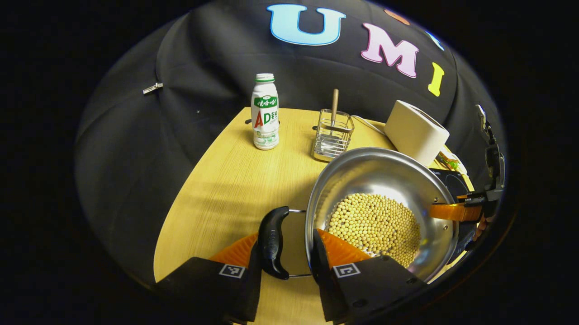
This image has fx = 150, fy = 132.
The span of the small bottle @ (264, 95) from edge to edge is 0.053 m.
